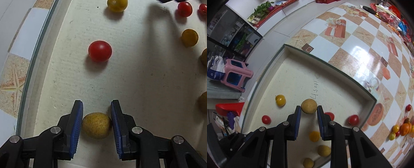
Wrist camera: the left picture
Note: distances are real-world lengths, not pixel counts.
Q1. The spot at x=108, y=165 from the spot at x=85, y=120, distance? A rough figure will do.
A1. 6 centimetres.

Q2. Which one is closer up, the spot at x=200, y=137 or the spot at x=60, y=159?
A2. The spot at x=60, y=159.

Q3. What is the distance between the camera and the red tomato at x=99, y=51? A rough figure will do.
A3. 12 centimetres.

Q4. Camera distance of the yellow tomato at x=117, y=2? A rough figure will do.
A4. 12 centimetres.

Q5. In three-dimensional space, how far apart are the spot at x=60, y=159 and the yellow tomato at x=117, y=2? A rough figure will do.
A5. 15 centimetres.

